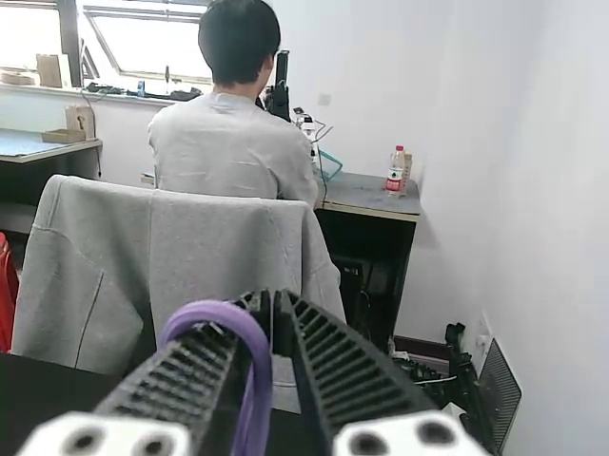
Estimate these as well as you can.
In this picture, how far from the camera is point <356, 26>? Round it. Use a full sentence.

The distance between the lens and point <356, 26> is 1.8 metres.

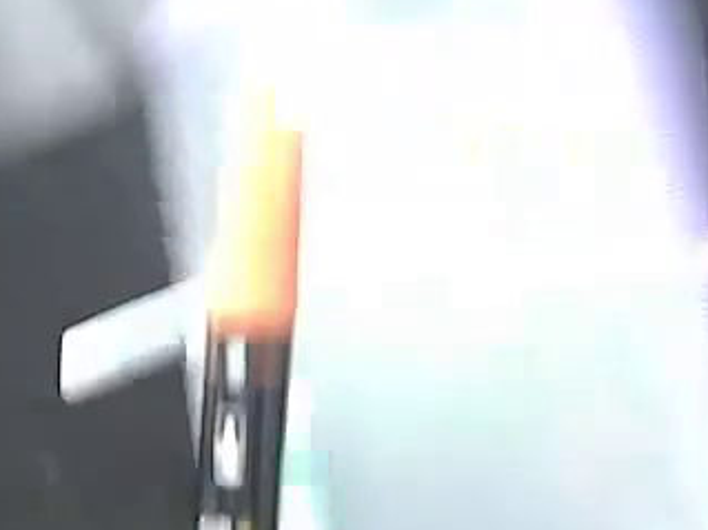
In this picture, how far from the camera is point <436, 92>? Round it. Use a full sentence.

The distance between the lens and point <436, 92> is 0.4 metres.

